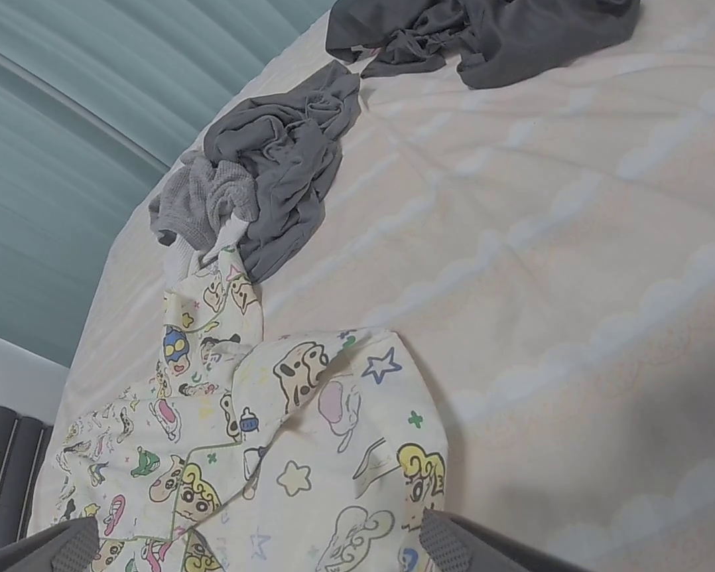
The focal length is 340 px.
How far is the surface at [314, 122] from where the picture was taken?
about 370 millimeters
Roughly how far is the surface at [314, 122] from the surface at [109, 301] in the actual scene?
about 723 millimeters
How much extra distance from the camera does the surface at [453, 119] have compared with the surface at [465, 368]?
about 118 millimeters
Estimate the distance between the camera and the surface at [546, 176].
about 216 millimeters
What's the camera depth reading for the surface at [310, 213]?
about 334 millimeters
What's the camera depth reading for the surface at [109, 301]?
about 734 millimeters
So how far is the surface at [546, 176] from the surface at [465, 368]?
about 134 millimeters
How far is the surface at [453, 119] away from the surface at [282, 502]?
about 327 millimeters
